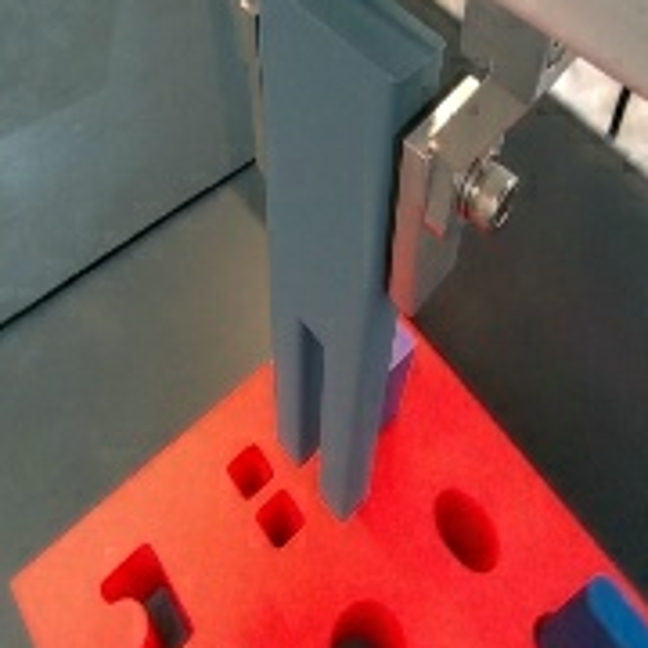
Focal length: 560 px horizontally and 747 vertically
depth of the spot at pixel [196, 444]: 294 millimeters
the spot at pixel [617, 437] camera depth: 315 millimeters
nearer the camera, the spot at pixel [160, 12] or the spot at pixel [372, 531]: The spot at pixel [372, 531]
the spot at pixel [268, 408] depth (from camera): 307 millimeters
